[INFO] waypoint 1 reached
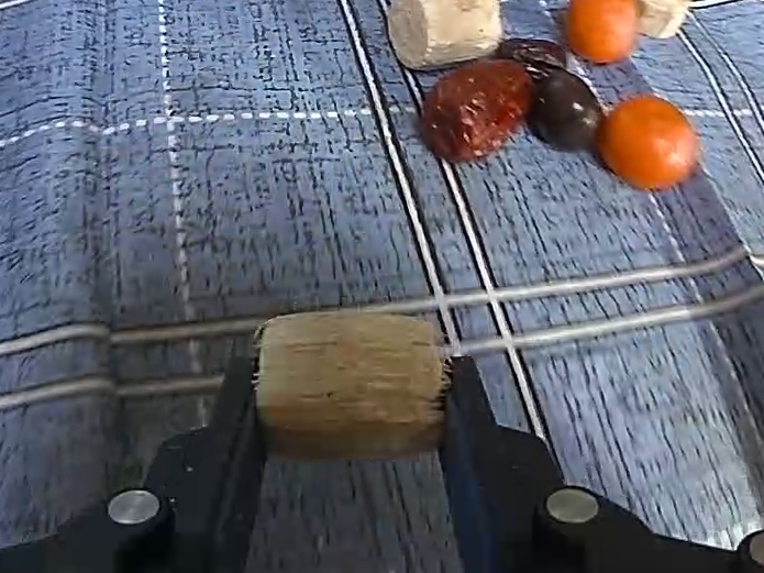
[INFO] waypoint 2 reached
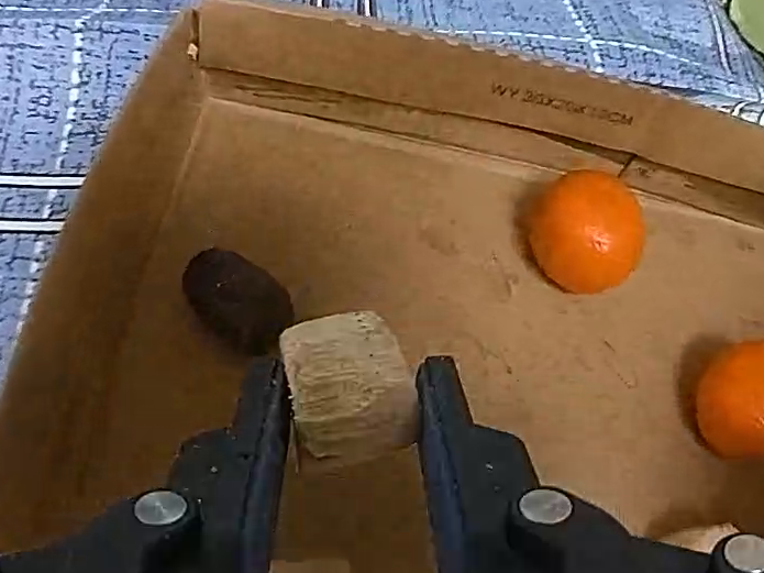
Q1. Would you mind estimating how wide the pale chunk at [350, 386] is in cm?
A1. 2.1 centimeters

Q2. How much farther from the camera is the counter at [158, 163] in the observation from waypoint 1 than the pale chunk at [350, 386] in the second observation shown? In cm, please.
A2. 9.0 centimeters

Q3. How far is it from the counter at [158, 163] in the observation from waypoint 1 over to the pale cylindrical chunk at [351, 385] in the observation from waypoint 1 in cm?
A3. 11.7 centimeters

